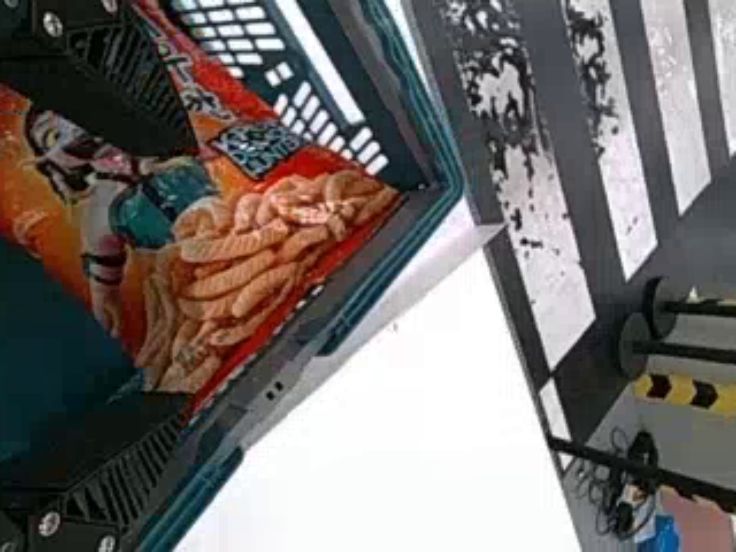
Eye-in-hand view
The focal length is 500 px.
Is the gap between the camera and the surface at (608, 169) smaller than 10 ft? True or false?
True

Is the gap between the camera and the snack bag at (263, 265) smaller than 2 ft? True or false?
True

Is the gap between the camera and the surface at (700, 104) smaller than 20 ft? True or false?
True

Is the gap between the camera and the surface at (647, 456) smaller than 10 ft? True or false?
True

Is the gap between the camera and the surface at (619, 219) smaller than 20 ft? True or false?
True

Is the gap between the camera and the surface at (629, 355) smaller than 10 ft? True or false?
True

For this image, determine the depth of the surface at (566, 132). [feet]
7 ft

